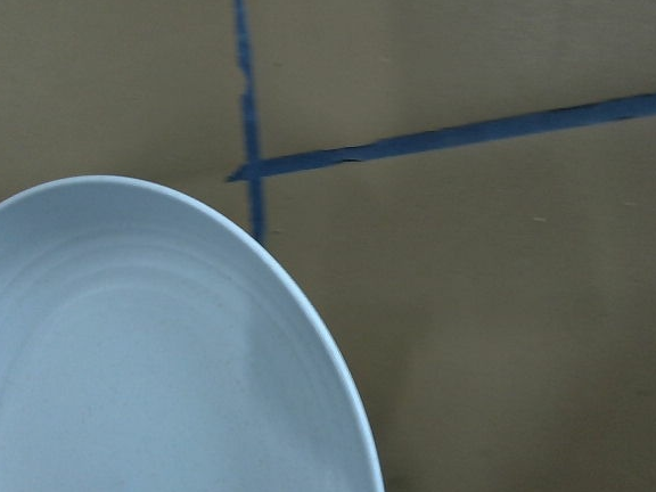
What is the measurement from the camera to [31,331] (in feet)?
0.699

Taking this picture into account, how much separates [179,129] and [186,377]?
0.597 feet

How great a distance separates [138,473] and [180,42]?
247 mm

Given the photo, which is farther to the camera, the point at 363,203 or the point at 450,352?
the point at 363,203

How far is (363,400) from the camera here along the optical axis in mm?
272

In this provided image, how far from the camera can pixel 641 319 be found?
0.224 meters

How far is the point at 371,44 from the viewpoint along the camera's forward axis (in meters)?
0.278

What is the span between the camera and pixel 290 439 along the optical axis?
0.176 metres

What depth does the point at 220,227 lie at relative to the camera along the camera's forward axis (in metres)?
0.180

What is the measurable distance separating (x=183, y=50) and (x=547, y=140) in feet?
0.716

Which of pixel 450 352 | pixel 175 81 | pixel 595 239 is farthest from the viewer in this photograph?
pixel 175 81

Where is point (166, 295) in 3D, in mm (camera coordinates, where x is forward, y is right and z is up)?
(195, -59, -18)

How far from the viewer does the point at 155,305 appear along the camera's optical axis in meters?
0.197

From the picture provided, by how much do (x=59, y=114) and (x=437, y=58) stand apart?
0.850 ft

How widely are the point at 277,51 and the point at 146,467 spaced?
0.728ft

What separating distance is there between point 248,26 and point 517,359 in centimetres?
23.3

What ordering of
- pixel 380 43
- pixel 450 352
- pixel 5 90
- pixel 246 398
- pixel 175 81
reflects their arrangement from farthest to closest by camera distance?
pixel 5 90 → pixel 175 81 → pixel 380 43 → pixel 450 352 → pixel 246 398

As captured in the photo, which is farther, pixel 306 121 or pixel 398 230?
pixel 306 121

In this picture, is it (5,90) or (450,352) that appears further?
(5,90)

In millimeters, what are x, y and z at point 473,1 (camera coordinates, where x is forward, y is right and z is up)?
(259, 71, 120)

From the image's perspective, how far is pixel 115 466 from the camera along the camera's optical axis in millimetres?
200

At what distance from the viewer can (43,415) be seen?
0.211m

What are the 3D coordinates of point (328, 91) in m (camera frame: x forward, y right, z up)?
(0.287, 0.000, 0.084)
